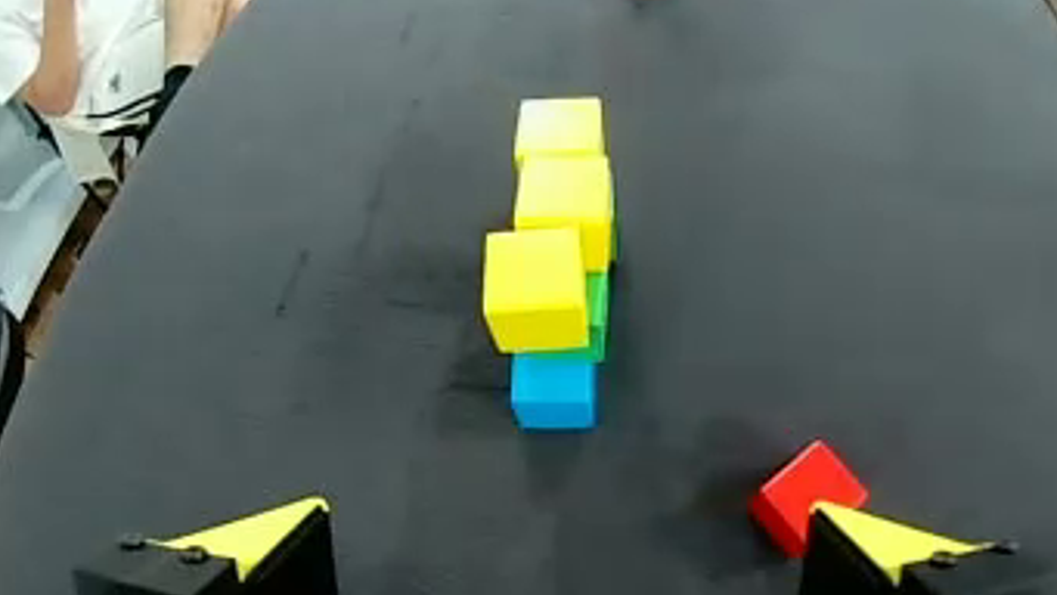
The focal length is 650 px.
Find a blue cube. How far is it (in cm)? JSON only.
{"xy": [553, 385], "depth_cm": 24.4}
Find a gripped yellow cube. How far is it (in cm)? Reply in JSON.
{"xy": [553, 128], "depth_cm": 23.6}
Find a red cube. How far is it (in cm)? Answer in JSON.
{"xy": [816, 475], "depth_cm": 21.7}
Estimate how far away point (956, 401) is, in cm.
25.3
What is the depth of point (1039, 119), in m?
0.339
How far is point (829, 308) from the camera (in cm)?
28.6
